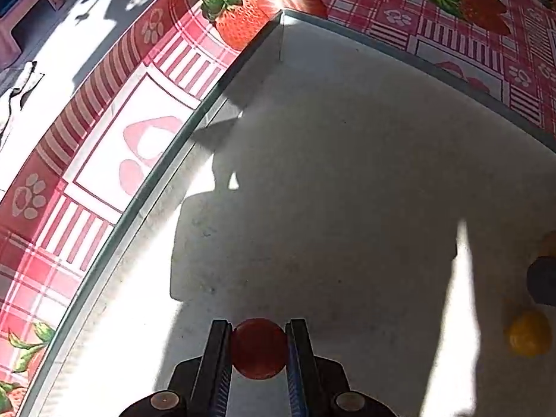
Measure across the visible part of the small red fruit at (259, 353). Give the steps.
Actual size: about 2.2 cm
Endpoints: (259, 317), (259, 380)
Size in the image = 380 - 317 = 63 px
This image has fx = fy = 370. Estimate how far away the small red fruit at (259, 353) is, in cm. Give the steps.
Distance from the camera = focal length * actual size / size in the image = 370 * 2.2 / 63 = 12.9 cm
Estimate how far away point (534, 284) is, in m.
0.121
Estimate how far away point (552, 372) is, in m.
0.130
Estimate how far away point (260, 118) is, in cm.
17.4
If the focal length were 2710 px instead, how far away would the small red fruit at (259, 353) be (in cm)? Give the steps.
Distance from the camera = focal length * actual size / size in the image = 2710 * 2.2 / 63 = 94.6 cm
